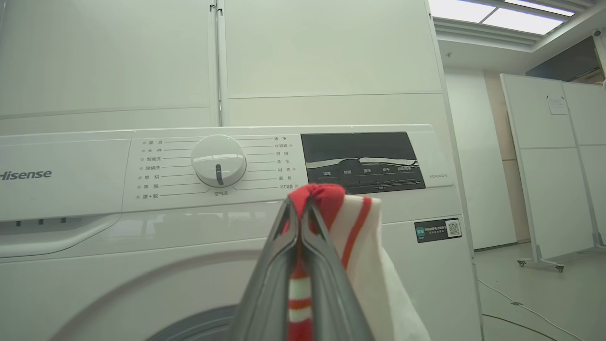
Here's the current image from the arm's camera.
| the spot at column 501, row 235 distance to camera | 2601 millimetres |
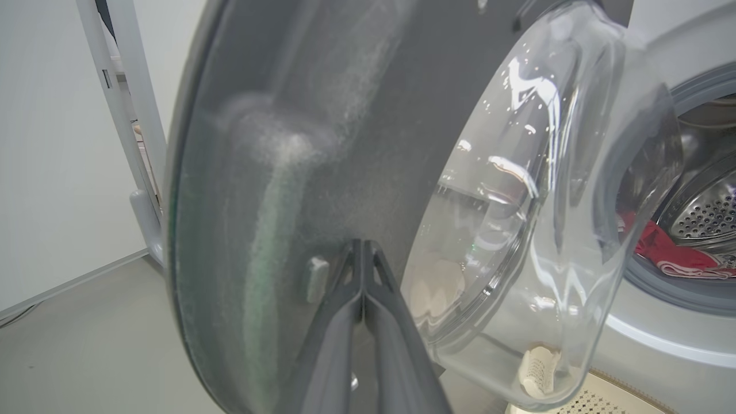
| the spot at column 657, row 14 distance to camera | 273 millimetres |
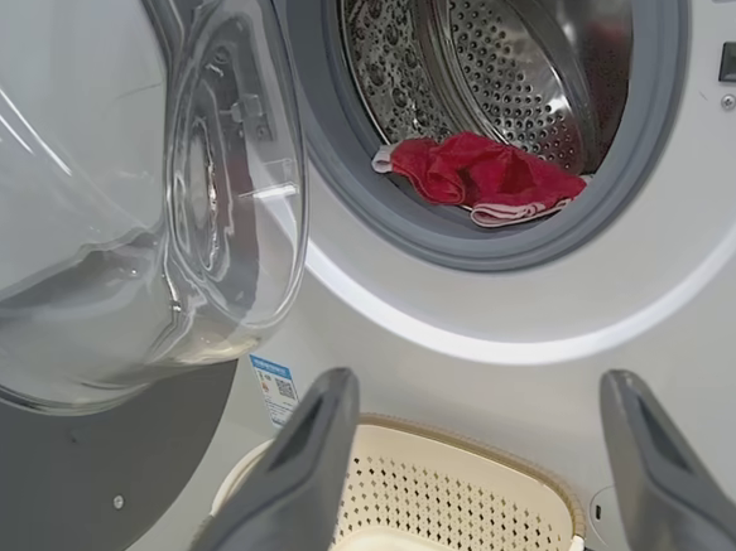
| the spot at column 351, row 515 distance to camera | 623 millimetres |
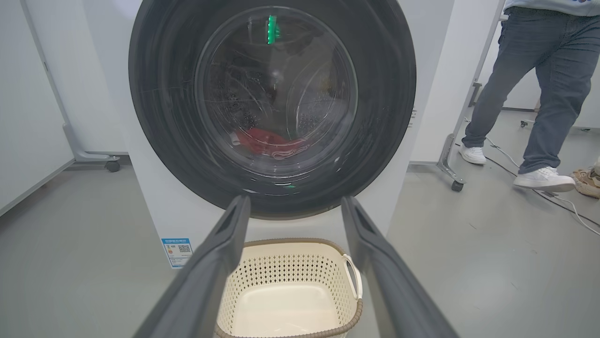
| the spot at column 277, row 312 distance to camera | 534 millimetres |
